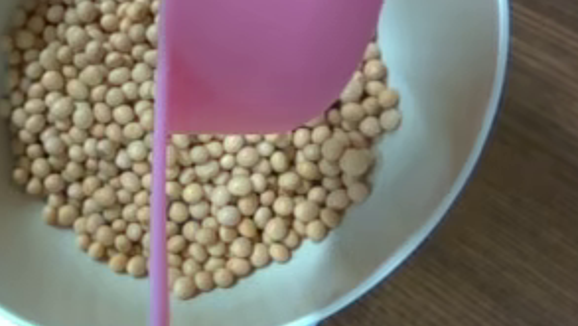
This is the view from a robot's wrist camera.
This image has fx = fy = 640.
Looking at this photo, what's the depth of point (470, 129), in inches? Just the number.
6.2

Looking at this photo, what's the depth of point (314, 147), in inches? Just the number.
8.1

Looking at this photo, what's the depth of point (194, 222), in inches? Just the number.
8.0

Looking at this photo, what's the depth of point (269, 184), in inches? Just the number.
8.1

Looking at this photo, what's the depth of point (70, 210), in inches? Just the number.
8.1

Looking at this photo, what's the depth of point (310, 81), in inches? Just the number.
4.4

